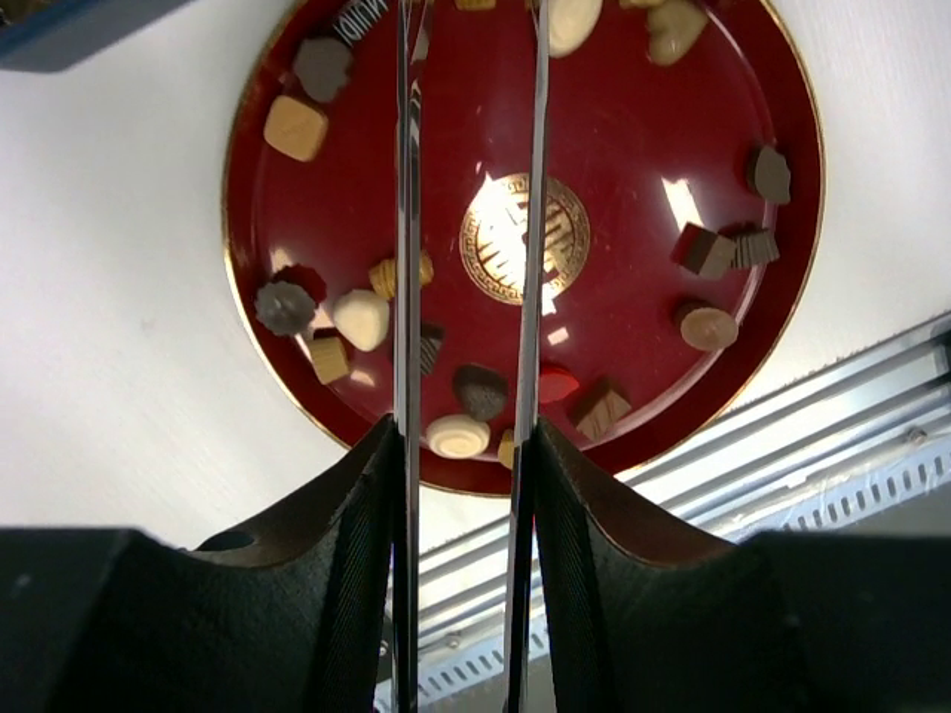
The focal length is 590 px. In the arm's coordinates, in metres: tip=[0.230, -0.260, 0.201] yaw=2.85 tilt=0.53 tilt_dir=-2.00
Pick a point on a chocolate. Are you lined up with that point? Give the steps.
Chocolate: pixel (480, 389)
Spot straight below the gripper: (441, 277)
Error right in the picture ≈ 0.021 m
Error up in the picture ≈ -0.062 m
Picture right, in the arm's axes = (cos(yaw), sin(yaw)) = (cos(2.85), sin(2.85)) = (-0.958, 0.287)
Picture up, in the arm's axes = (-sin(yaw), cos(yaw)) = (-0.287, -0.958)
Move = error right × picture right + error up × picture up = 0.021 × (-0.958, 0.287) + (-0.062) × (-0.287, -0.958) = (-0.002, 0.065) m
Goal = tip + move = (0.230, -0.260) + (-0.002, 0.065) = (0.228, -0.195) m
Length of the move = √((-0.002)² + 0.065²) = 0.065 m
Lined up (within 0.02 m)? 0.065 ≥ 0.02, so no
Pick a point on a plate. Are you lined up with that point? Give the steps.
Plate: pixel (651, 144)
Spot straight below the gripper: (441, 277)
Error right in the picture ≈ 0.109 m
Error up in the picture ≈ 0.069 m
Picture right, in the arm's axes = (cos(yaw), sin(yaw)) = (cos(2.85), sin(2.85)) = (-0.958, 0.287)
Picture up, in the arm's axes = (-sin(yaw), cos(yaw)) = (-0.287, -0.958)
Move = error right × picture right + error up × picture up = 0.109 × (-0.958, 0.287) + 0.069 × (-0.287, -0.958) = (-0.124, -0.035) m
Goal = tip + move = (0.230, -0.260) + (-0.124, -0.035) = (0.106, -0.295) m
Length of the move = √((-0.124)² + (-0.035)²) = 0.129 m
Lined up (within 0.02 m)? 0.129 ≥ 0.02, so no
